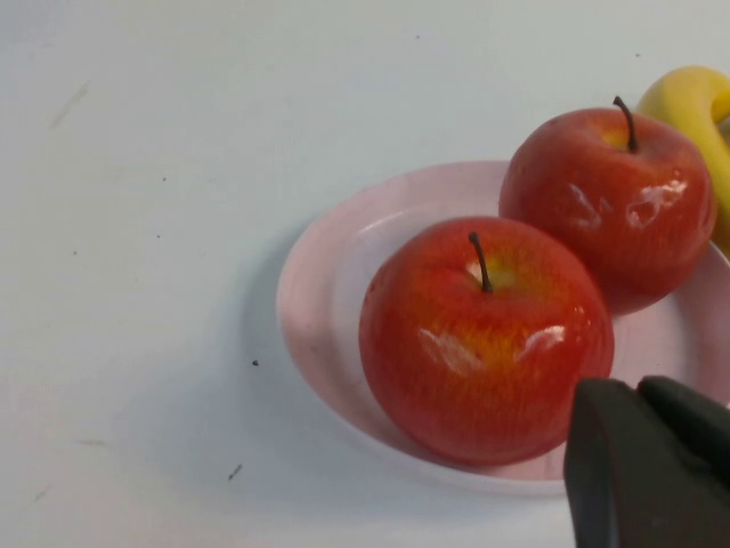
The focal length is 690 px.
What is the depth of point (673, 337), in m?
0.27
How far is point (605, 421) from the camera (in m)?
0.09
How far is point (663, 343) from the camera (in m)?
0.27
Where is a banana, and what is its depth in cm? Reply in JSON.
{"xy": [690, 97], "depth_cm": 34.0}
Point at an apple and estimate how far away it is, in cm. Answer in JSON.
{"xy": [485, 320], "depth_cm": 18.8}
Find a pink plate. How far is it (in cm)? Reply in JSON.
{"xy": [675, 339], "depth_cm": 27.2}
